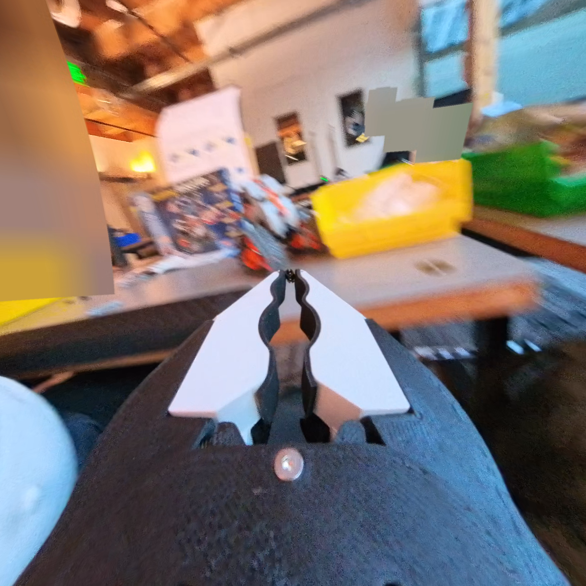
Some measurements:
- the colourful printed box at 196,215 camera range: 0.742 m
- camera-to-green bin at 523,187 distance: 0.377 m
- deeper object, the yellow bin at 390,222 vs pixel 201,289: Pixel 201,289
